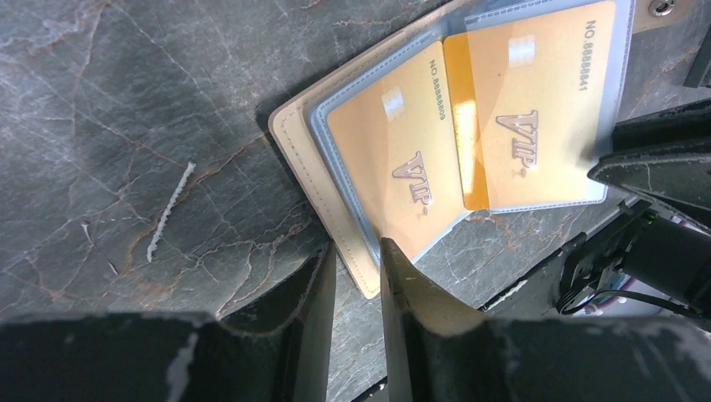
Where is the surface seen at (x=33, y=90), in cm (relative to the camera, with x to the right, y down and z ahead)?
(-7.5, -2.6, 8.2)

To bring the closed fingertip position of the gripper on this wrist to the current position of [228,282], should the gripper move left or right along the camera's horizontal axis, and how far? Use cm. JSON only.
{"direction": "left", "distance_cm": 4.7}

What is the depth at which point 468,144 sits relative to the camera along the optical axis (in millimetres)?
157

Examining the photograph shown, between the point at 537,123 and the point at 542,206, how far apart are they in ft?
0.14

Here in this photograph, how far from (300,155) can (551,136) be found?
0.10m

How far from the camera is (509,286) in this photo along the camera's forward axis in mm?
265

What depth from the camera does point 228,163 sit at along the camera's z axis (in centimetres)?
11.4

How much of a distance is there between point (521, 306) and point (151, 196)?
0.918ft

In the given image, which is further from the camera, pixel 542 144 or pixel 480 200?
pixel 480 200

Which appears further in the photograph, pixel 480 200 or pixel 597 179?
pixel 480 200

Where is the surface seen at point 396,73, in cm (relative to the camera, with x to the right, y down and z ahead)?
(1.2, -4.5, 12.5)

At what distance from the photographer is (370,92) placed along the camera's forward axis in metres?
0.12

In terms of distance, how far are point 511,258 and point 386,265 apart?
0.16 meters

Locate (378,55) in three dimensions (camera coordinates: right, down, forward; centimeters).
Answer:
(0.6, -5.0, 12.4)

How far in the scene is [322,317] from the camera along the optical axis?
0.10 meters

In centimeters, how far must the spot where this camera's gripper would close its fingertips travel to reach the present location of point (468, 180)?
6.2

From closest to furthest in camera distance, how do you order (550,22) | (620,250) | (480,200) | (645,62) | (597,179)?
1. (550,22)
2. (597,179)
3. (480,200)
4. (645,62)
5. (620,250)

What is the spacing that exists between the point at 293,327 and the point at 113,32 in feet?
0.27

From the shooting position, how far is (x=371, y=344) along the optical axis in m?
0.20

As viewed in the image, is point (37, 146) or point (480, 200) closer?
point (37, 146)

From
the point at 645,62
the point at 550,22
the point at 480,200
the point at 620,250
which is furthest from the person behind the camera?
the point at 620,250

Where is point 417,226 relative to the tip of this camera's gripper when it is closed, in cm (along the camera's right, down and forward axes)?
(2.7, -0.8, 1.4)

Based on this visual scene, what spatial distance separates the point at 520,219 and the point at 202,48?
0.668 feet

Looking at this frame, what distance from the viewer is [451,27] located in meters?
0.13

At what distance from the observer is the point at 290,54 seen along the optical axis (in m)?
0.11

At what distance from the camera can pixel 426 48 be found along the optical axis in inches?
5.08

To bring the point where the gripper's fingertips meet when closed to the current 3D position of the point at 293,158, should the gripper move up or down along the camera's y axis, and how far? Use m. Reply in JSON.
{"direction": "up", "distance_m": 0.033}
